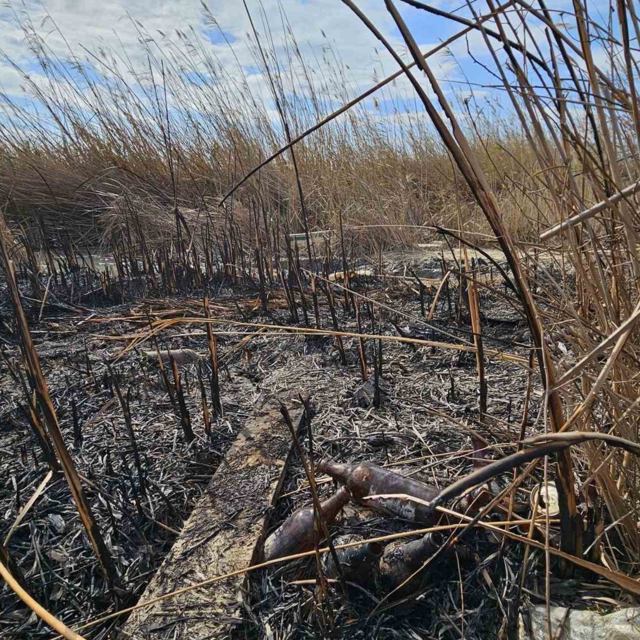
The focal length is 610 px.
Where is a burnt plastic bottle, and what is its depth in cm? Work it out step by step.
Pixel: (385, 485)
Edges: (318, 462), (441, 516)
Span in the image = √((441 - 318)² + (516 - 462)²) = 134 px
True span ≈ 24.4 cm
Distance from the camera = focal length × true span / span in the image = 610 × 24.4 / 134 = 111.1 cm
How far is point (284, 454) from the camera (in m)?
1.343
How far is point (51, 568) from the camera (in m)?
1.120
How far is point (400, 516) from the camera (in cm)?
103.4
